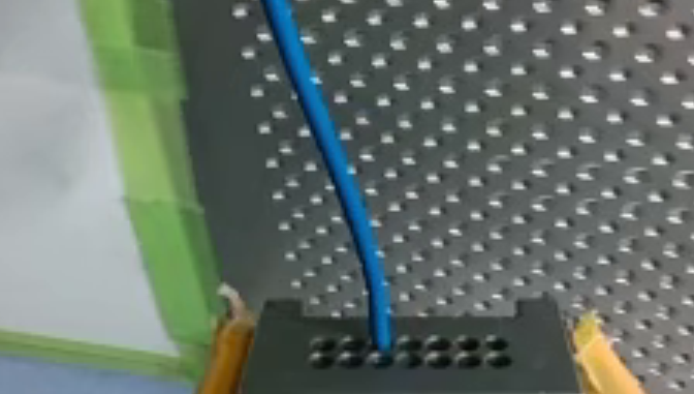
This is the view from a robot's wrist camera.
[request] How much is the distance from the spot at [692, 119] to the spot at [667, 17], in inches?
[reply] 1.9 in.
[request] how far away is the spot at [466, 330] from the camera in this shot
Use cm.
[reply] 12.0 cm.
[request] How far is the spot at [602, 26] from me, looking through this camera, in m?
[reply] 0.364 m.
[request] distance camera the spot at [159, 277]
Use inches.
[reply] 20.9 in.
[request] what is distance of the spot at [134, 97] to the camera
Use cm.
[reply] 45.4 cm.
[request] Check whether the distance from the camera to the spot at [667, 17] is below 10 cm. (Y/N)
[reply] N.
